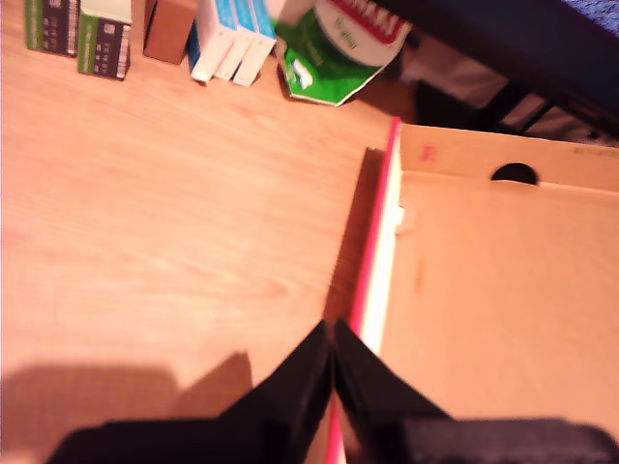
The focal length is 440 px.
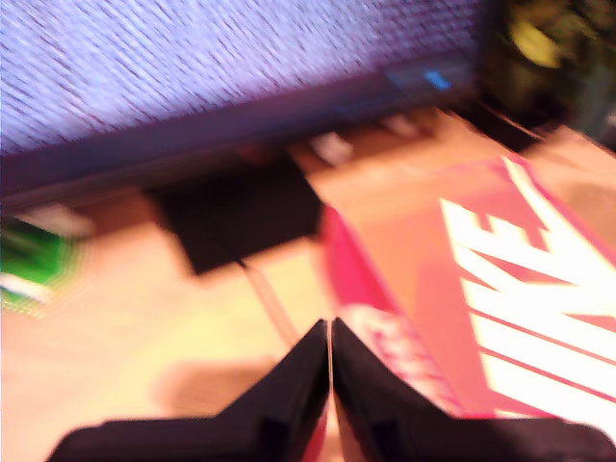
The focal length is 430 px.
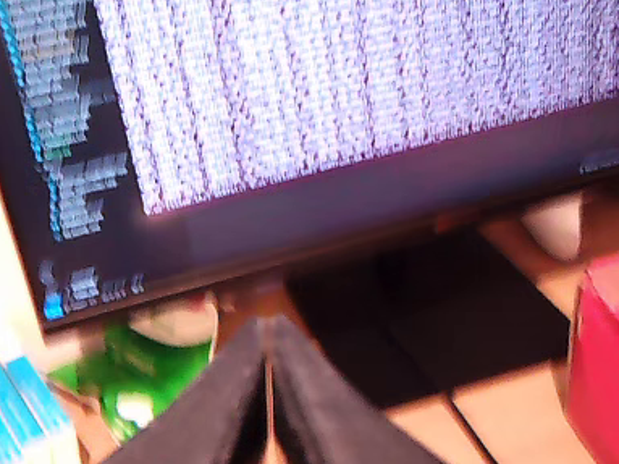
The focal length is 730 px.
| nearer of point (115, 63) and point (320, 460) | point (320, 460) |
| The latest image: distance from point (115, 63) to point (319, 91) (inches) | 4.8 |
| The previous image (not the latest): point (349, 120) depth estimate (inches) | 16.9 |
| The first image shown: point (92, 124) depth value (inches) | 11.9 |
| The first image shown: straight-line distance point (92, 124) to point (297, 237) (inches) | 6.4 |
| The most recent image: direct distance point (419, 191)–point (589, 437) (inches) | 7.1 |
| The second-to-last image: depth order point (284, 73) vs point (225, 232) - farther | point (225, 232) |
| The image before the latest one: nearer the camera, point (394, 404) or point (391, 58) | point (394, 404) |
